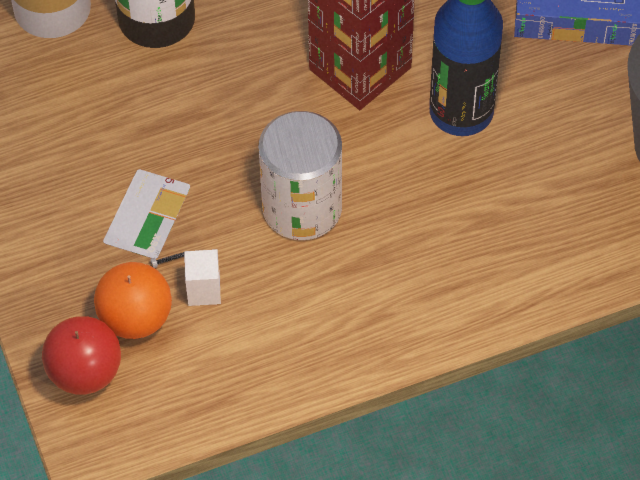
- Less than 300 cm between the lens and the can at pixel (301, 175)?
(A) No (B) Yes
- B
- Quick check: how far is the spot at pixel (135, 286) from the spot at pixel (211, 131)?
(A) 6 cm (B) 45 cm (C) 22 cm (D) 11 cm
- C
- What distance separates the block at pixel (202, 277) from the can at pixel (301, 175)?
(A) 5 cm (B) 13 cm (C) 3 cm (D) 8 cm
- B
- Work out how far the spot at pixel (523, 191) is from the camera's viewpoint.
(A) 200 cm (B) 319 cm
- A
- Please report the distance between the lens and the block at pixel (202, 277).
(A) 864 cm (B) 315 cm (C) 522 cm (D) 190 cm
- D
